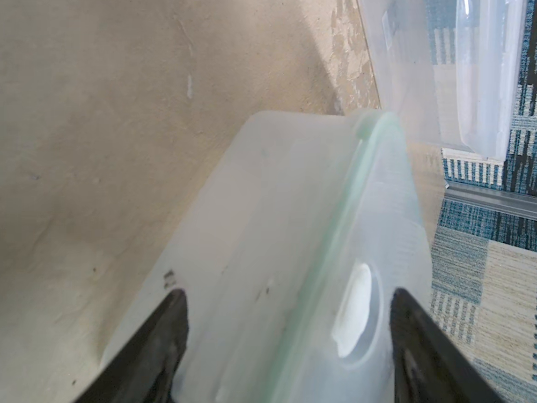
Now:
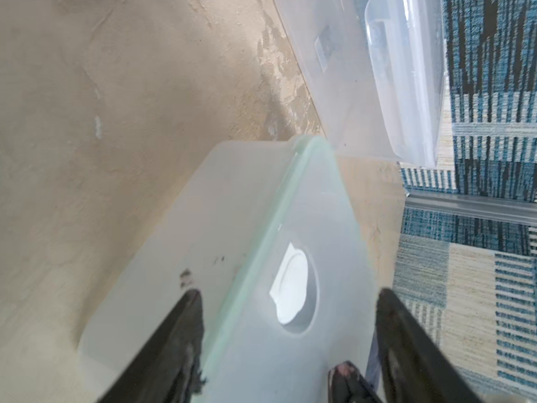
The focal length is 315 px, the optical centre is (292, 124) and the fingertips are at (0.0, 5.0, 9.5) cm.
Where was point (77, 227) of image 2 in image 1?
[167, 187]
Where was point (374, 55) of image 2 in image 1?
[462, 32]
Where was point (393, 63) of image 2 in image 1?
[482, 42]
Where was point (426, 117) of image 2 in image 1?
[507, 105]
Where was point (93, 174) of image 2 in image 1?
[183, 134]
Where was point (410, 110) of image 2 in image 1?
[490, 96]
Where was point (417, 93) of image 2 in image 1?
[503, 78]
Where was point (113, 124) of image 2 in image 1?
[202, 85]
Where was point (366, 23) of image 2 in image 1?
out of view
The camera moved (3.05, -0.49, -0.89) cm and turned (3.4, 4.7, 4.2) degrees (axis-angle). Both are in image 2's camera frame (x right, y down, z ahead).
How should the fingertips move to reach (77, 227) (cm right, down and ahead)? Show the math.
Match in image 1: (167, 187)
Lens distortion: small
With the camera's turn undone = (167, 187) rotated by (-3.4, -4.7, -4.2) degrees = (140, 220)
Disparity in x = 140 - 77 = 63 px
Pixels from centre = 140 - 292 = -152 px
Depth = (focal length · move right - pixels from centre · move ahead) / disparity = (315 · 3.05 - (-152) · (-0.89)) / 63 = (960.75 - 135.28) / 63 = 825.47 / 63 = 13.1 cm
Right of the camera ≈ -8.9 cm
Down from the camera ≈ 4.0 cm
From the fingertips = (right, down, depth) - fingertips = (-8.9, 4.0, 13.1) - (0.0, 5.0, 9.5) = (-8.9, -1.0, 3.6) cm
Between the fingers? no
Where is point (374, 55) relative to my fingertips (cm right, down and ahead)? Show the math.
Match in image 1: (462, 32)
Lens distortion: small
With the camera's turn undone = (462, 32) rotated by (-3.4, -4.7, -4.2) degrees = (422, 44)
Disparity in x = 422 - 374 = 48 px
Pixels from centre = 422 - 292 = 130 px
Depth = (focal length · move right - pixels from centre · move ahead) / disparity = (315 · 3.05 - 130 · (-0.89)) / 48 = (960.75 - (-115.7)) / 48 = 1076.45 / 48 = 22.4 cm
Right of the camera ≈ 5.9 cm
Down from the camera ≈ -4.6 cm
From the fingertips = (right, down, depth) - fingertips = (5.9, -4.6, 22.4) - (0.0, 5.0, 9.5) = (5.9, -9.6, 12.9) cm
Between the fingers? no
